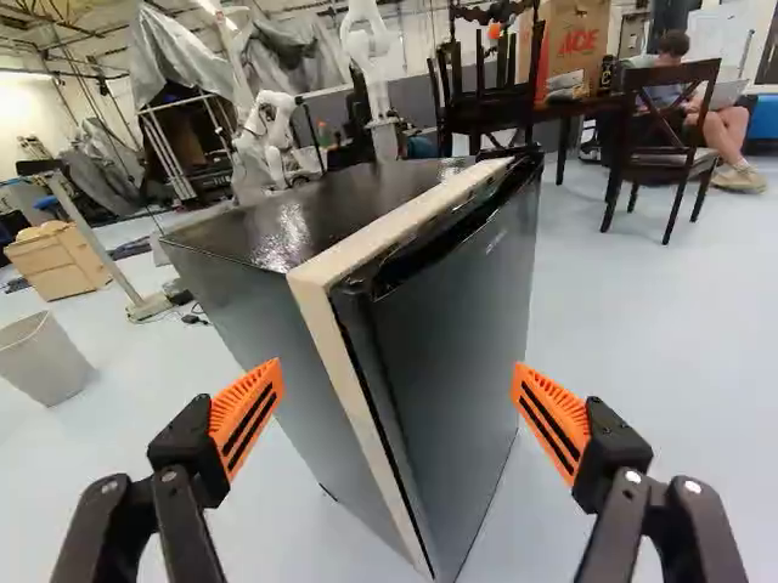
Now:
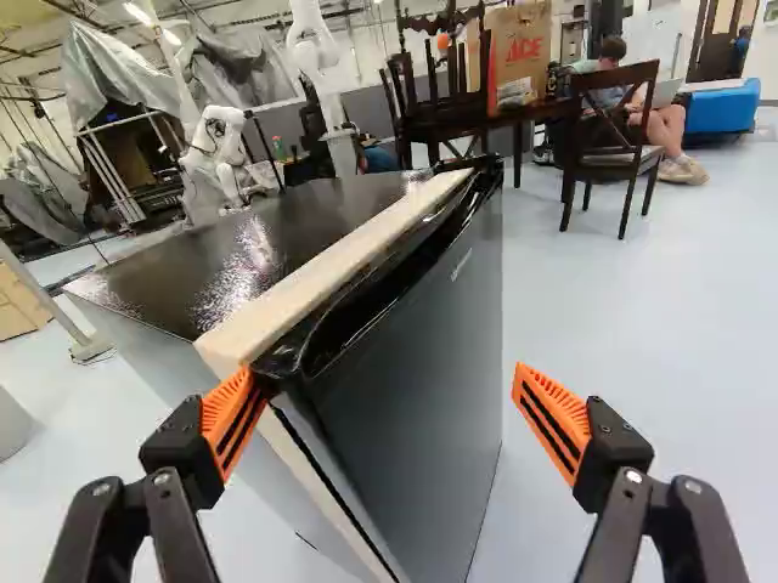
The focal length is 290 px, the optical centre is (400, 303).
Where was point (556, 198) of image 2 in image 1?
[599, 197]
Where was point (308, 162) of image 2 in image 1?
[350, 149]
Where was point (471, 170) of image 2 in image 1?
[510, 159]
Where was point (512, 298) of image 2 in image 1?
[542, 294]
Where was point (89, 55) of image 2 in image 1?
[152, 37]
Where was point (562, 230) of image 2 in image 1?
[602, 230]
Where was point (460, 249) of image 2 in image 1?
[496, 226]
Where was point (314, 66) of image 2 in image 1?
[364, 54]
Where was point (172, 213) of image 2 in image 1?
[220, 192]
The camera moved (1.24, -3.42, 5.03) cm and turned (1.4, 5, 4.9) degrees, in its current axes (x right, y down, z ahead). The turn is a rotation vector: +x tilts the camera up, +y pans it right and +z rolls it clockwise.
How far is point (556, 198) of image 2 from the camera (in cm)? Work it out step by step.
Match in image 1: (599, 197)
Lens distortion: small
Corrected for the turn = (599, 197) rotated by (-1.4, -5, -4.9) degrees = (554, 196)
Disparity in x = 554 − 556 = -2 px, too small to triangulate
Estimated depth ≈ 251.5 cm
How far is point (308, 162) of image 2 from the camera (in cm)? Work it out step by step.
Match in image 1: (350, 149)
Lens distortion: small
Corrected for the turn = (350, 149) rotated by (-1.4, -5, -4.9) degrees = (311, 161)
Disparity in x = 311 − 308 = 3 px, too small to triangulate
Estimated depth ≈ 257.5 cm
